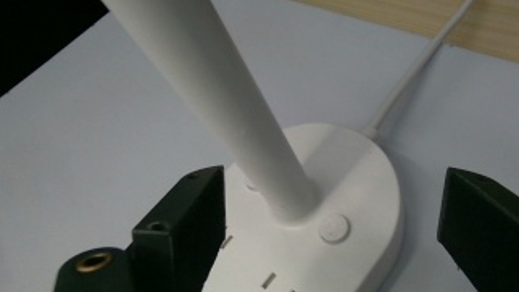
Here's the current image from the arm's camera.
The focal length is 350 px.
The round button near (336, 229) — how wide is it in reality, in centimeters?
1.3 centimeters
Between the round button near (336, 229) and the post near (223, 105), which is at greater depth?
The round button
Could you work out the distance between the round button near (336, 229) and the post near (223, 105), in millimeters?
80 millimeters
